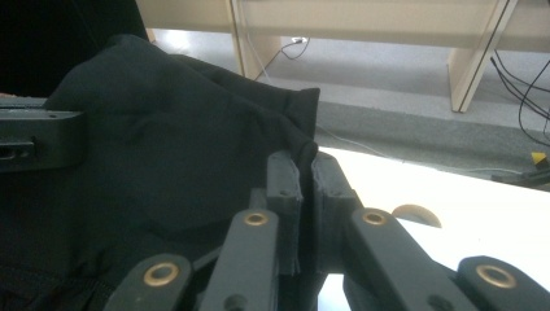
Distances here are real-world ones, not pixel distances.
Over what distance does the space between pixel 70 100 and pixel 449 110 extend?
1648 millimetres

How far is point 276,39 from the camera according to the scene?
79.83 inches

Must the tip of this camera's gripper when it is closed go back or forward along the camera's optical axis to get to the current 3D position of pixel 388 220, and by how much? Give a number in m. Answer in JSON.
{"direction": "back", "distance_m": 0.044}

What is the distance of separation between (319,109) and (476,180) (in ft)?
4.075

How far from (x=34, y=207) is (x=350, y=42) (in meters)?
2.282

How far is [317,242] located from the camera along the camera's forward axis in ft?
0.269

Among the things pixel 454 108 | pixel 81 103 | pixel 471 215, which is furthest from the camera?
pixel 454 108

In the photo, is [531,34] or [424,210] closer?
[424,210]

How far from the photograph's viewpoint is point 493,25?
1.120 metres

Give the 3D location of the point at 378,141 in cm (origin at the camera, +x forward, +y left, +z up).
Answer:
(132.0, -48.4, 6.5)

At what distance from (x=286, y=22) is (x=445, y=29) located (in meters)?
0.726

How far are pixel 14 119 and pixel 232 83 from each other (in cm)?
8.3

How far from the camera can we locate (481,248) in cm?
25.2

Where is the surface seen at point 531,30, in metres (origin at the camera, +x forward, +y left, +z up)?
(1.093, -0.997, 0.488)

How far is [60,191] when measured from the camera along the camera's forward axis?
111 mm

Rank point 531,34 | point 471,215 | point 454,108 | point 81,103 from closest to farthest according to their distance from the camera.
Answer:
point 81,103 < point 471,215 < point 531,34 < point 454,108

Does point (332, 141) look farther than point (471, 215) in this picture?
Yes

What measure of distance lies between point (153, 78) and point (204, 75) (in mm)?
28

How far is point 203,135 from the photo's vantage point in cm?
12.3

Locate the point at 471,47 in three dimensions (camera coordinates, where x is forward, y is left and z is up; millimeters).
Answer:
(1218, -856, 473)

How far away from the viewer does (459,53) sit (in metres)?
1.516

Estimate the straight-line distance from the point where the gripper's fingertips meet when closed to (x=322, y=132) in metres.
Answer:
1.314

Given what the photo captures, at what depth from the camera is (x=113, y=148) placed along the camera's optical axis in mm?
114

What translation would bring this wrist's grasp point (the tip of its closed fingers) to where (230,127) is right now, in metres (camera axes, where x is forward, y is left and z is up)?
(0.010, 0.028, 0.019)

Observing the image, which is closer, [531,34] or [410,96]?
[531,34]

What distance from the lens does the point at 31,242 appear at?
116 millimetres

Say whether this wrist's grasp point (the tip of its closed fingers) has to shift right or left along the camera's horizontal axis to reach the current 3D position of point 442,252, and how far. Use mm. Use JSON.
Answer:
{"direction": "right", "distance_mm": 140}
